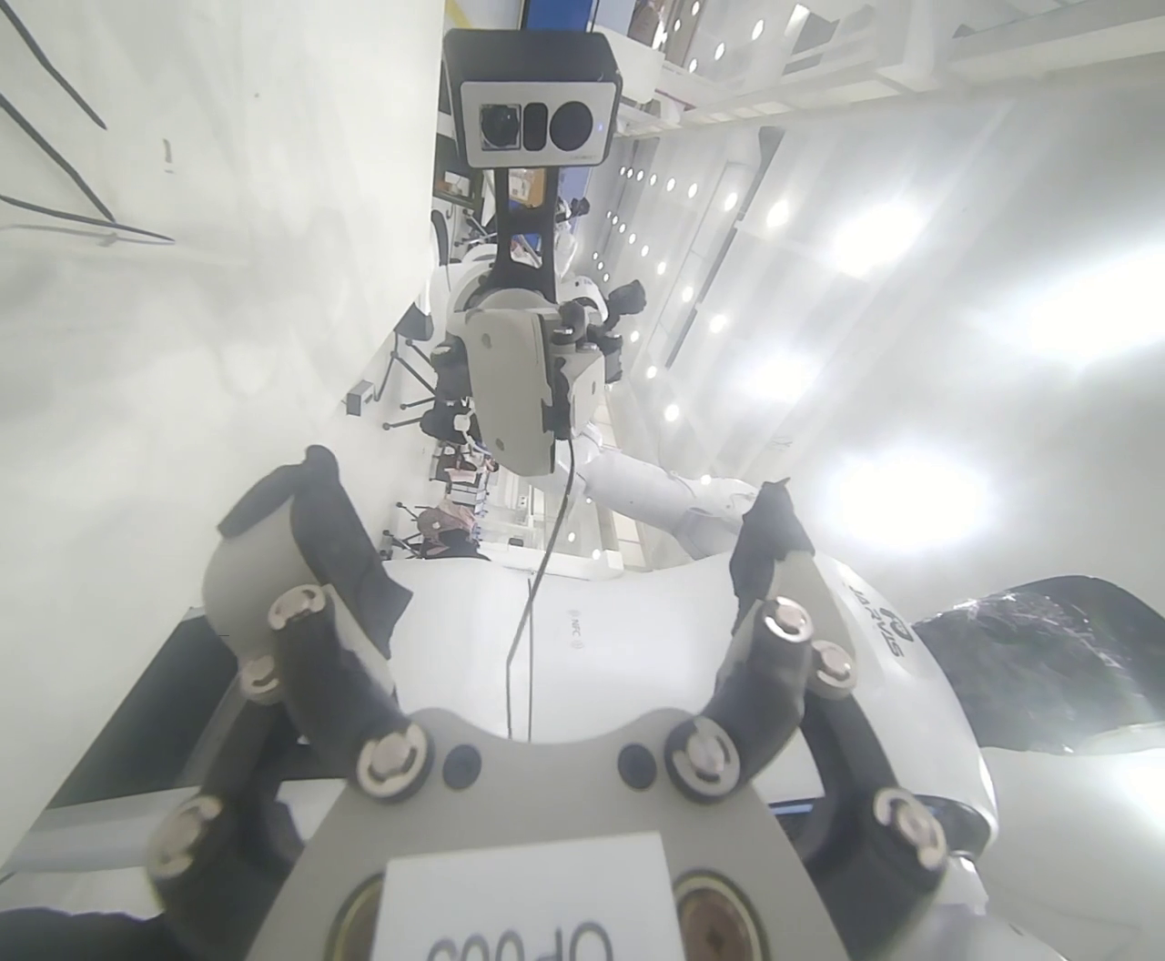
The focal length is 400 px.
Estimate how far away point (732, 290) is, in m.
5.436
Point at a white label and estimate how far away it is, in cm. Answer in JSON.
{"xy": [596, 899], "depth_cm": 4.7}
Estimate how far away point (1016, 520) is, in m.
3.177
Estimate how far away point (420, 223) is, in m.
0.573
